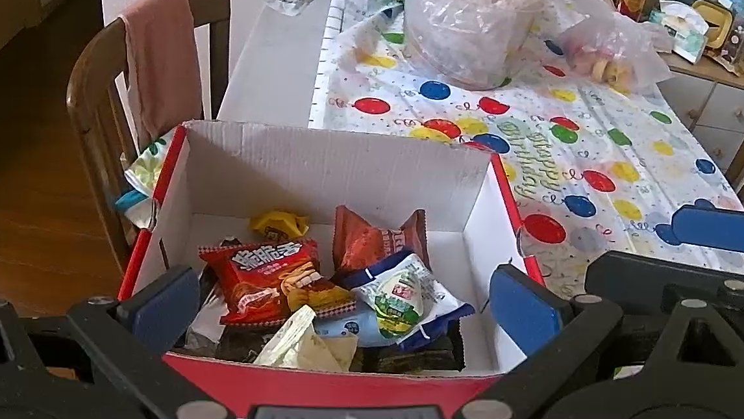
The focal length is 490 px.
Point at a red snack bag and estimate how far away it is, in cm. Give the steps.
Position in the image: (359, 244)
Opposite edges: (334, 243), (425, 234)
Size in pixels = sqrt((425 - 334)^2 + (243 - 234)^2) = 91 px
Real size ≈ 7.8 cm
Depth = focal length * real size / size in pixels = 490 * 7.8 / 91 = 42.0 cm
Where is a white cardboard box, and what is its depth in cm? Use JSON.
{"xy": [226, 174], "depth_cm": 42.2}
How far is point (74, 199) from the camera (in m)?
1.38
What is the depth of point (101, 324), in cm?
8.1
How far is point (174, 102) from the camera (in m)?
0.84
